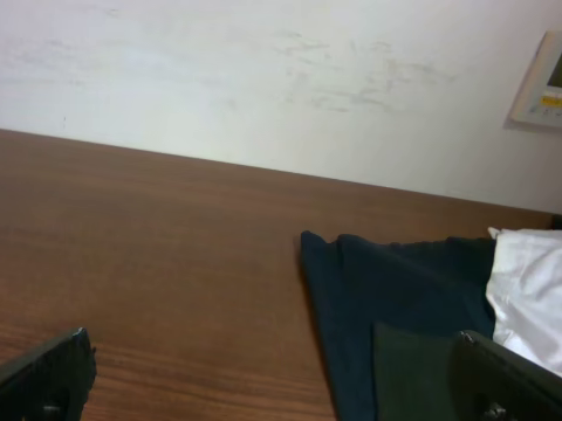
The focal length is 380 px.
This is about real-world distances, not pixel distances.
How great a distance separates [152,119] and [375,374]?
0.50 metres

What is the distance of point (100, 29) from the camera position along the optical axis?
54.3cm

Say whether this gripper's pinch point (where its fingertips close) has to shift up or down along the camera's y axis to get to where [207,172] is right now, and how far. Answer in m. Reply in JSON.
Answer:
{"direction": "up", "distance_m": 0.094}

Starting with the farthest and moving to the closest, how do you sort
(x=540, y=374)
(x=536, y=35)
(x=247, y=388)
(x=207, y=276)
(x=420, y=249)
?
(x=536, y=35) → (x=420, y=249) → (x=207, y=276) → (x=247, y=388) → (x=540, y=374)

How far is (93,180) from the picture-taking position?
50.8cm

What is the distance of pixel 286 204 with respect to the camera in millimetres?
532

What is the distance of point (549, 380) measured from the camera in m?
0.07

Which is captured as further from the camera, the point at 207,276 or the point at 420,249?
the point at 420,249

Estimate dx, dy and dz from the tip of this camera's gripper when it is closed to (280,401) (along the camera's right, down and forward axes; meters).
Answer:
(0.002, 0.101, 0.174)

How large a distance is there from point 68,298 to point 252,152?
0.38m

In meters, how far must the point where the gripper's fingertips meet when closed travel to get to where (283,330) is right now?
0.24

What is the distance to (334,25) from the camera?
0.54m

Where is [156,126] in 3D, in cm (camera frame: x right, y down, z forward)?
(-20.3, -13.6, 61.2)

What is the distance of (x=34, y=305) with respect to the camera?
12.10 inches

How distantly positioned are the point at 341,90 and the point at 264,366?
0.43 meters

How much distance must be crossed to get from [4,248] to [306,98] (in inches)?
17.25

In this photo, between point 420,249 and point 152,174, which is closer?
point 420,249

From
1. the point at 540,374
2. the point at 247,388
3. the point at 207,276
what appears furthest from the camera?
the point at 207,276

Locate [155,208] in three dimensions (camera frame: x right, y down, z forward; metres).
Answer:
(-0.157, -0.002, 0.469)

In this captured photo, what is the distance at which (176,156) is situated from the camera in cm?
62.4

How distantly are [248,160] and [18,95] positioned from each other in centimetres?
38.2

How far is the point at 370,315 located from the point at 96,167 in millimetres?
428

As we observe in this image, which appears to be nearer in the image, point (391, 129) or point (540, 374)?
point (540, 374)

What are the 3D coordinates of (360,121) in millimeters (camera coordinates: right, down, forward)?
(125, -142, 604)

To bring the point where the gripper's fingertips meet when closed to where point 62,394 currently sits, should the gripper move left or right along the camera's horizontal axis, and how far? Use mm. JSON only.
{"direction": "left", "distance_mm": 44}

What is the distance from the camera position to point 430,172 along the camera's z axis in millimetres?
645

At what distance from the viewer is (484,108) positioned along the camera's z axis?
1.941 ft
